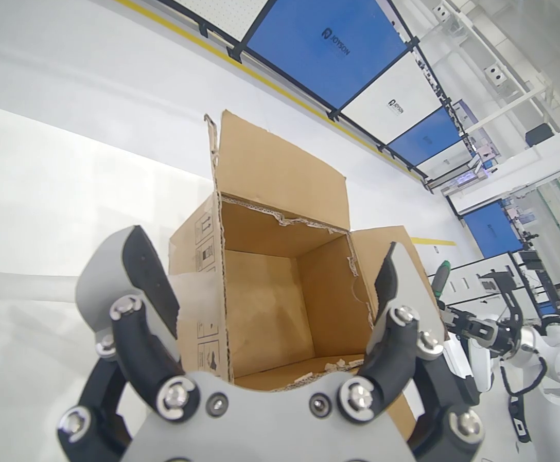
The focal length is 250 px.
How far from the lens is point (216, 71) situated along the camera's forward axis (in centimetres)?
186.4

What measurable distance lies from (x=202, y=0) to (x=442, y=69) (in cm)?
541.2

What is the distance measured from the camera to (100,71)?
1.166 metres

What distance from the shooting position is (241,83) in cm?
202.7

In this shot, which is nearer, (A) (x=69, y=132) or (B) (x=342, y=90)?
(A) (x=69, y=132)

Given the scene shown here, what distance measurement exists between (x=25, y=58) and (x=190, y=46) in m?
1.143

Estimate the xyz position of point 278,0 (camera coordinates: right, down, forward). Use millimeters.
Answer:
(-15, -1790, 1832)

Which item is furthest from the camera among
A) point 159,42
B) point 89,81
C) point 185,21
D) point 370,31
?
point 370,31

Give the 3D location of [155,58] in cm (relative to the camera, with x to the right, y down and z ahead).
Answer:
(-78.1, -108.7, 146.9)

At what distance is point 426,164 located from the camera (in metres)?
4.771

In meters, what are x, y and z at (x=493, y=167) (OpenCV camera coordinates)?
(4.897, -1.450, 5.585)

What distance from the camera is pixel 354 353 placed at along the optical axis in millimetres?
454

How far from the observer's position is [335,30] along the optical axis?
7.052ft

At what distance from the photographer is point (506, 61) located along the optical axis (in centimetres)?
509.5

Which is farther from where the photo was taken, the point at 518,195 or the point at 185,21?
the point at 518,195

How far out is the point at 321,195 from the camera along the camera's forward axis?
1.511 ft

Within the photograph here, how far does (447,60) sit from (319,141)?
472.2cm

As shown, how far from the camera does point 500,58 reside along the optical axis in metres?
5.031

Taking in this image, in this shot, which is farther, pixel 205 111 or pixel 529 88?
pixel 529 88

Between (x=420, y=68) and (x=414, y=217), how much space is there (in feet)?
6.451

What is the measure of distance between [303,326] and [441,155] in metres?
5.174

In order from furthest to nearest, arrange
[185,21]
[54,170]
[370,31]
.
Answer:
[370,31] → [185,21] → [54,170]
